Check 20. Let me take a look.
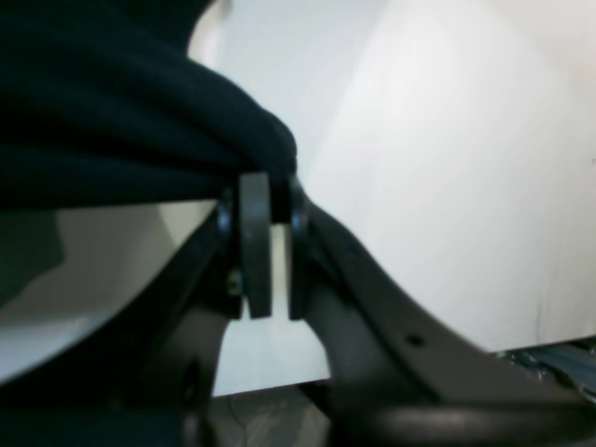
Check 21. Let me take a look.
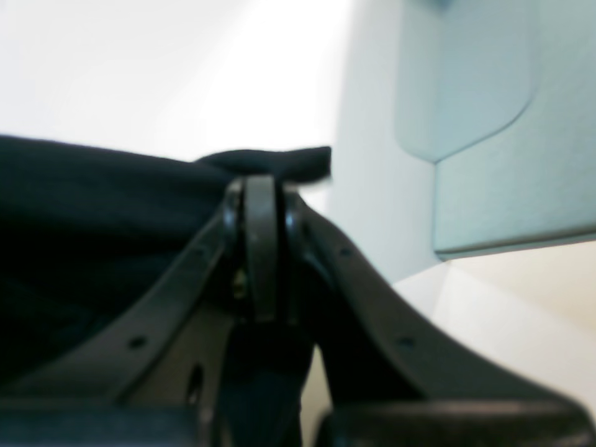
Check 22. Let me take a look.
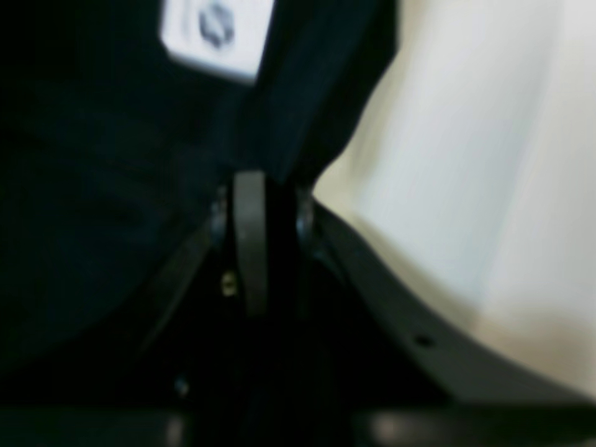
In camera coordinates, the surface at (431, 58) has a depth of 6.1 in.
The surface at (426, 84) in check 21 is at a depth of 15.6 in.
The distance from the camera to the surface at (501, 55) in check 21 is 13.3 in.
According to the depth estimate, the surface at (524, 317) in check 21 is 15.8 in from the camera.
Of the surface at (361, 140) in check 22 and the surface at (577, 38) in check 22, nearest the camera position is the surface at (361, 140) in check 22.
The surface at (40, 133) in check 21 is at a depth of 8.6 in.
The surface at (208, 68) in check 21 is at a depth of 11.1 in.
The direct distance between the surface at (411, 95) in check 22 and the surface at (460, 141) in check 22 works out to 1.3 in.
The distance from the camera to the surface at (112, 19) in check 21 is 10.0 in.
